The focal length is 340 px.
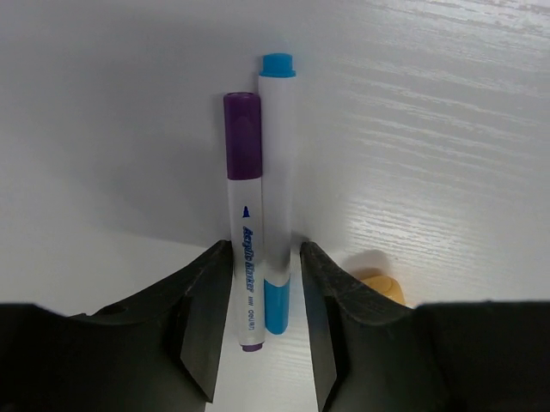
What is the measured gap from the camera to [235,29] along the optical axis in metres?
0.110

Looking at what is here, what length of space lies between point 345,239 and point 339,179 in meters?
0.027

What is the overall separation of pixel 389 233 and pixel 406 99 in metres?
0.054

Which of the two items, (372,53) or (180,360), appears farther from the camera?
(372,53)

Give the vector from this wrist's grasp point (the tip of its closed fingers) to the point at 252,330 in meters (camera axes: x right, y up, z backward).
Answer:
(-0.006, -0.040, -0.009)

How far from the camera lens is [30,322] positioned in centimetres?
3.6

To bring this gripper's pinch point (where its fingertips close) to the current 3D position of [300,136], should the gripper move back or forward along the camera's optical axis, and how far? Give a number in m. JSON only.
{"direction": "back", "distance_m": 0.025}

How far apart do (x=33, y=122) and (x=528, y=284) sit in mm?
218

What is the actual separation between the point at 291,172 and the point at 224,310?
6.2 cm

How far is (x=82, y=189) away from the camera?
140 mm

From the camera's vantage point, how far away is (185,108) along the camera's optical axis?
0.123 metres

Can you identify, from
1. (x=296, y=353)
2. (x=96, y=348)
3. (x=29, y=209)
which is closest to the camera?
(x=96, y=348)

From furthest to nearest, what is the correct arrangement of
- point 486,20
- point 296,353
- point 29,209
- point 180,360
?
point 296,353 > point 29,209 > point 486,20 > point 180,360

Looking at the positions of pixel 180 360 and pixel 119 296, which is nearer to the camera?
pixel 180 360

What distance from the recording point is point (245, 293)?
14.9 centimetres

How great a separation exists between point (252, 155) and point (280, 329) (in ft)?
0.280

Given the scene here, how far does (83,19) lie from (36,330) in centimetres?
11.4

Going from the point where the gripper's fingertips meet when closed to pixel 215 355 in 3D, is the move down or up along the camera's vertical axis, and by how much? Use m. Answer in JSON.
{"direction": "down", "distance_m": 0.035}

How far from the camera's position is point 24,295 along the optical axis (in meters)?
0.170

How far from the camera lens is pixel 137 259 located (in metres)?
0.155

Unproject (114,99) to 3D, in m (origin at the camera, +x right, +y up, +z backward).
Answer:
(-0.060, 0.041, -0.123)

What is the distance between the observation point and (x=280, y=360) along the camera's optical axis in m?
0.179

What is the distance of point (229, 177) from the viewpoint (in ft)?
0.412

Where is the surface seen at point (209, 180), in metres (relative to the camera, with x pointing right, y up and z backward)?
(-0.027, 0.012, -0.135)

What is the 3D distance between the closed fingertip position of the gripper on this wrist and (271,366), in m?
0.076

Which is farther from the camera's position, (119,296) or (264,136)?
(119,296)

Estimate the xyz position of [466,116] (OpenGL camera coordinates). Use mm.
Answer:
(67, 33, -118)
